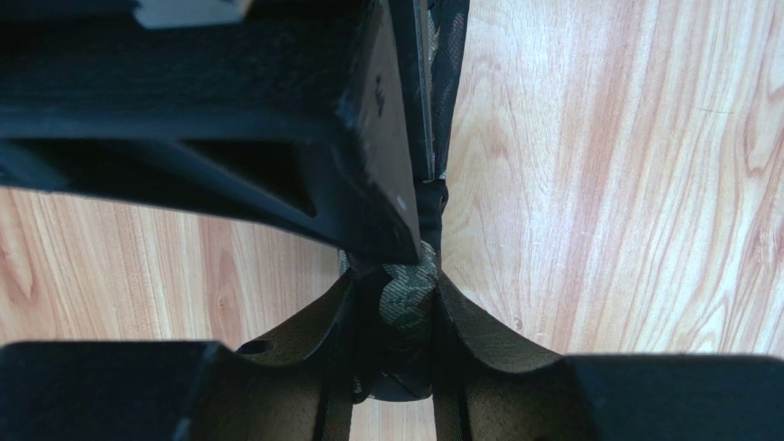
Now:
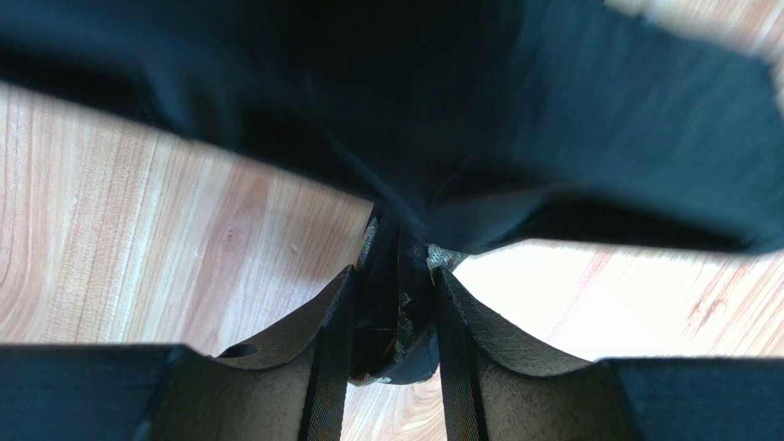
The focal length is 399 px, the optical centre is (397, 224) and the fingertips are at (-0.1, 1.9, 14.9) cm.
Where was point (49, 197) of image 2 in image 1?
[91, 286]
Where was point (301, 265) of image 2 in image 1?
[285, 313]
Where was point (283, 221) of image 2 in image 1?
[255, 280]
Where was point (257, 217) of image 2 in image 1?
[235, 284]
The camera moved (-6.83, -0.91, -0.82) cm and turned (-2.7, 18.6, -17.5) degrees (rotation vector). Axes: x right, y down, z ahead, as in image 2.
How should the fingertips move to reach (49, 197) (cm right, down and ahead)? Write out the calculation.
Match in image 1: (91, 286)
Lens distortion: small
Corrected for the turn = (91, 286) rotated by (2.7, -18.6, 17.5) degrees = (-199, 129)
Parallax in x = -199 - 49 = -248 px
Pixels from centre = -199 - 397 = -596 px
Depth = (focal length · move right - pixels from centre · move ahead) / parallax = (399 · (-6.83) - (-596) · (-0.82)) / (-248) = (-2725.17 - 488.72) / (-248) = -3213.89 / (-248) = 13.0 cm
Right of the camera ≈ -11.5 cm
Down from the camera ≈ -0.9 cm
Offset = (right, down, depth) - fingertips = (-11.5, -0.9, 13.0) - (-0.1, 1.9, 14.9) = (-11.4, -2.8, -1.9) cm
Would the fingertips close on that exact spot? no
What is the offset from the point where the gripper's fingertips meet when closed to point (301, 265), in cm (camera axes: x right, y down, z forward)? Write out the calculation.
Match in image 1: (285, 313)
Lens distortion: small
Corrected for the turn = (285, 313) rotated by (2.7, -18.6, 17.5) degrees = (105, 241)
Parallax in x = 105 - 301 = -196 px
Pixels from centre = 105 - 397 = -292 px
Depth = (focal length · move right - pixels from centre · move ahead) / parallax = (399 · (-6.83) - (-292) · (-0.82)) / (-196) = (-2725.17 - 239.44) / (-196) = -2964.61 / (-196) = 15.1 cm
Right of the camera = (x - centre x) · depth / focal length = (301 - 397) · 15.1 / 399 = -3.6 cm
Down from the camera = (y - centre y) · depth / focal length = (265 - 224) · 15.1 / 399 = 1.6 cm
Offset = (right, down, depth) - fingertips = (-3.6, 1.6, 15.1) - (-0.1, 1.9, 14.9) = (-3.5, -0.3, 0.2) cm
Would the fingertips close on that exact spot? maybe
